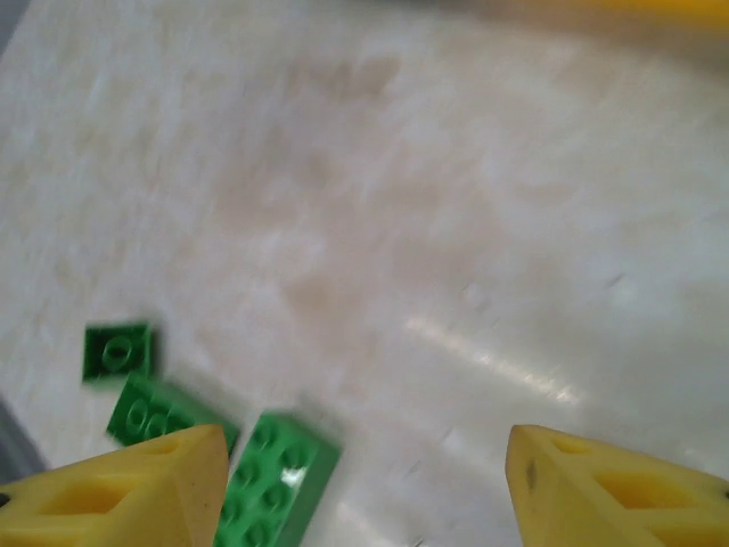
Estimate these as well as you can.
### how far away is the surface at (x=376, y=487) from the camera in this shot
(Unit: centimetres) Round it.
Its depth is about 17 cm.

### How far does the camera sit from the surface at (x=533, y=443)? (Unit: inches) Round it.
Roughly 3 in from the viewpoint.

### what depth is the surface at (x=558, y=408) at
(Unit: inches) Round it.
It's about 6 in away.

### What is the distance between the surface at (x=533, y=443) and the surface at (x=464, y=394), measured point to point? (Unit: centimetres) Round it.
9 cm

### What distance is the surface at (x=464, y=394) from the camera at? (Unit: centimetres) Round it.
I'd estimate 17 cm.

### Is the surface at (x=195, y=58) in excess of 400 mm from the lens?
no

